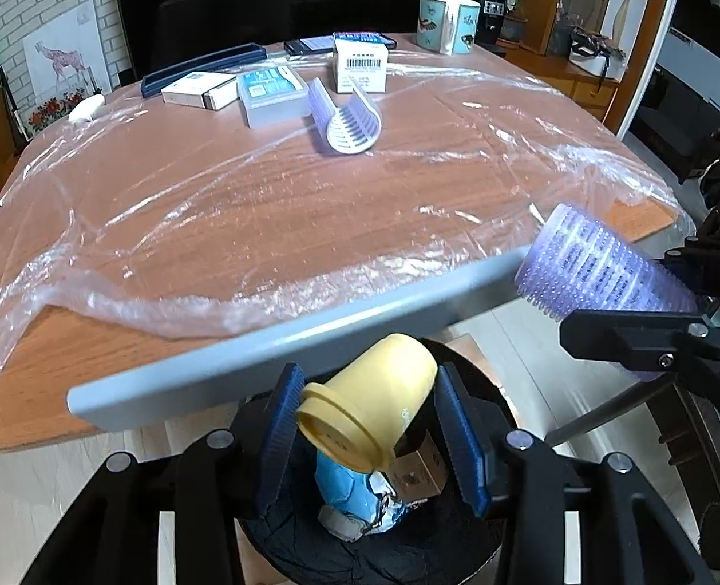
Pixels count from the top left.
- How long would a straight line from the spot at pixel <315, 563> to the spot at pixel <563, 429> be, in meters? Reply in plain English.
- The distance from the spot at pixel <315, 563> to the spot at pixel <563, 429> is 0.841 meters.
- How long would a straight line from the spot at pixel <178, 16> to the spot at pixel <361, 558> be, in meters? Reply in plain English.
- The distance from the spot at pixel <178, 16> to the spot at pixel <361, 558> is 1.455 meters.
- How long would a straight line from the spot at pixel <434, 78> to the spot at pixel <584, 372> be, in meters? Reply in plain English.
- The distance from the spot at pixel <434, 78> to the spot at pixel <584, 372> is 1.039 meters.
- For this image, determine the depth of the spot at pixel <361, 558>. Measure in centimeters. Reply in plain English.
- From the viewpoint of this photo, the spot at pixel <361, 558> is 26.4 centimeters away.
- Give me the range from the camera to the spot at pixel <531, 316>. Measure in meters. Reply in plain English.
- The z-distance from the camera to the spot at pixel <531, 316> is 1.080 meters.
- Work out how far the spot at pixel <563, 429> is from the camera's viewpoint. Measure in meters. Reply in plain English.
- The depth of the spot at pixel <563, 429> is 0.800 meters.
